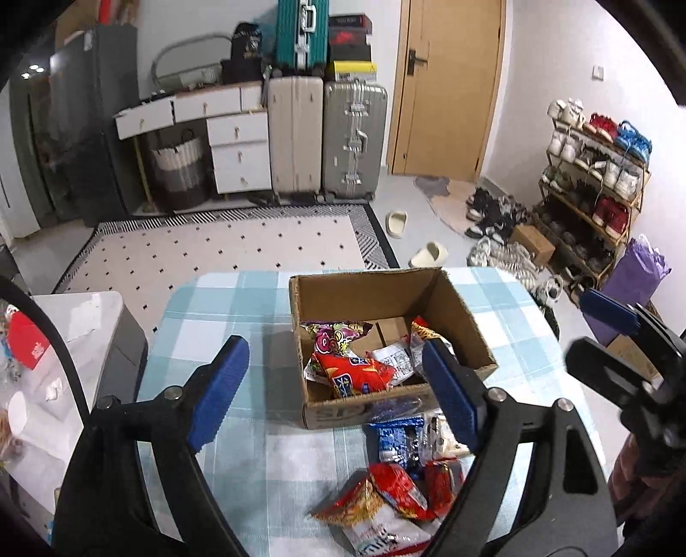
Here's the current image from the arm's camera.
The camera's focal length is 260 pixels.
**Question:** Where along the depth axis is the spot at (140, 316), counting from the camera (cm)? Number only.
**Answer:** 106.0

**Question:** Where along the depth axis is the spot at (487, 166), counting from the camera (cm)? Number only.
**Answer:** 263.1

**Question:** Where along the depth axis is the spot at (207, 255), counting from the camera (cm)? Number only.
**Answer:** 143.9

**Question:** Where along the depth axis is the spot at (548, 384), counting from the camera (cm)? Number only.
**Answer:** 34.6

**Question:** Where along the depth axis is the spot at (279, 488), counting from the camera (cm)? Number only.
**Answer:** 24.5

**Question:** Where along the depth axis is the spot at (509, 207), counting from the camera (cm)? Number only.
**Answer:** 201.7

